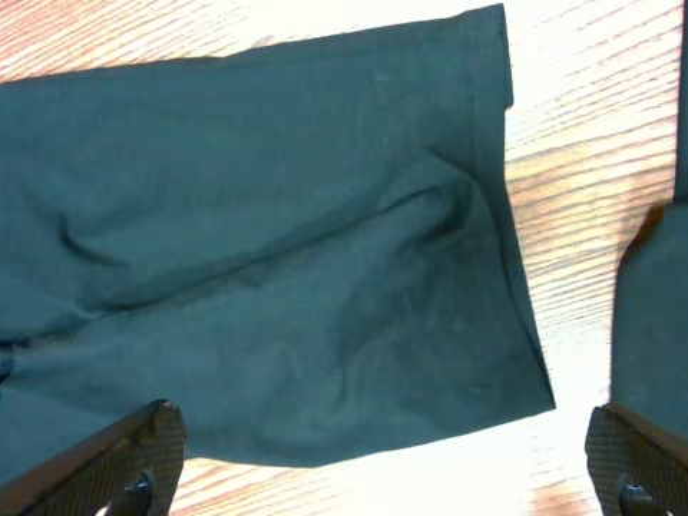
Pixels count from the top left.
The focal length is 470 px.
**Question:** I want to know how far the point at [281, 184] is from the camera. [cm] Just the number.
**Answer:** 31

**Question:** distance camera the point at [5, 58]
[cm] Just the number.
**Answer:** 34

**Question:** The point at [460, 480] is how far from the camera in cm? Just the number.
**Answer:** 34

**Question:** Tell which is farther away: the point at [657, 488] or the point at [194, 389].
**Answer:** point at [194, 389]

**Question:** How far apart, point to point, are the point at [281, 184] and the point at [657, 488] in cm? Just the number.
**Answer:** 27

